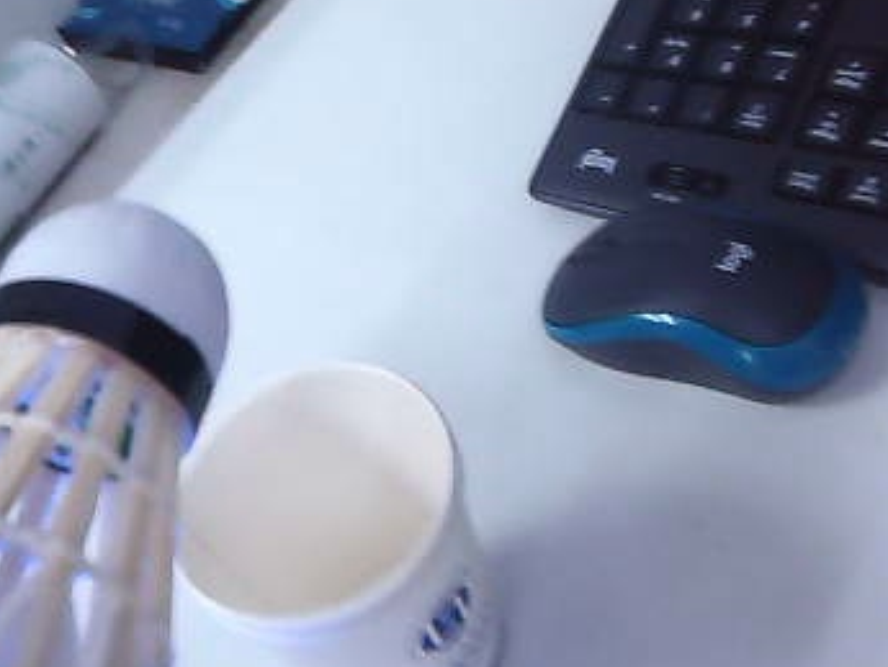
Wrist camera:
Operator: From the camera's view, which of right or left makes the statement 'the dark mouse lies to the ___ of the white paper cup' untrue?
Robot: left
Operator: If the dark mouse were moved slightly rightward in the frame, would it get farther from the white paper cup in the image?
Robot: yes
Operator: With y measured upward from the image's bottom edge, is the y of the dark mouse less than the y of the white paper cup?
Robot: no
